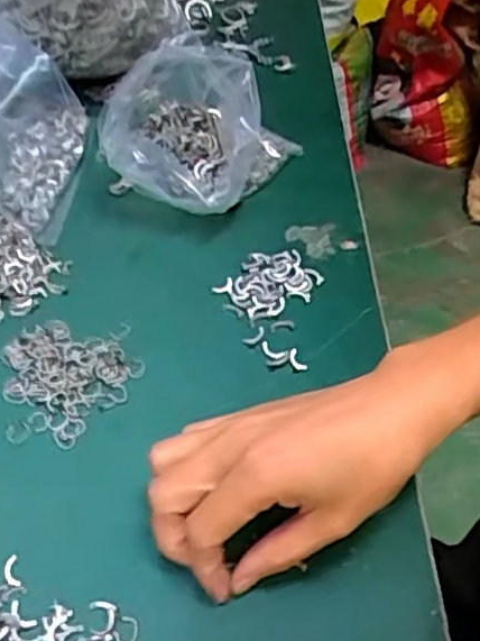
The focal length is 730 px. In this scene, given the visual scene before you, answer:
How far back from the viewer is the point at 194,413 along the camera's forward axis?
0.382m

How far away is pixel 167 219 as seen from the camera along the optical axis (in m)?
0.482

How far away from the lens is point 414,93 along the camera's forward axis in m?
1.743

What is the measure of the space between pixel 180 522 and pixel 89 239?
22.6cm

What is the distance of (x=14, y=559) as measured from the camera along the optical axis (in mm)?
324

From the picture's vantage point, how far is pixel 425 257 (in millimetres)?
1586

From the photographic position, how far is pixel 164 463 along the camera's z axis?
0.314 m

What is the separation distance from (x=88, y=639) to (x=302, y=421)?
0.416 ft

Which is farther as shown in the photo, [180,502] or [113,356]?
[113,356]

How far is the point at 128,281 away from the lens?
454mm

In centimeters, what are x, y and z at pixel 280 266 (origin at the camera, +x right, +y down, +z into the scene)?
(2.6, -3.3, 45.7)

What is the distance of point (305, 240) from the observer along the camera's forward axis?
1.559 ft

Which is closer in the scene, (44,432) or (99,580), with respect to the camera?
(99,580)

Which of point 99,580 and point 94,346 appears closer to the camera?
point 99,580

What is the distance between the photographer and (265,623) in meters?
0.307

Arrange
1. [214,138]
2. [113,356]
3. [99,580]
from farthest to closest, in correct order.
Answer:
[214,138] > [113,356] > [99,580]

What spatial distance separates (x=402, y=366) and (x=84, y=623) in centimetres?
17.6

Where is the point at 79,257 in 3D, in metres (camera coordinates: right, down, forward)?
(-0.100, -0.039, 0.463)

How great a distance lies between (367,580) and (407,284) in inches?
48.65

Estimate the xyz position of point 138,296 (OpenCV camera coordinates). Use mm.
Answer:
(-61, -14, 446)

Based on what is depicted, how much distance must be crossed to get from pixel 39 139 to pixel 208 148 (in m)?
0.134

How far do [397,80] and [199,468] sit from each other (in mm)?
1592

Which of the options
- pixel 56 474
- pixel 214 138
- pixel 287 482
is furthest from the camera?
pixel 214 138
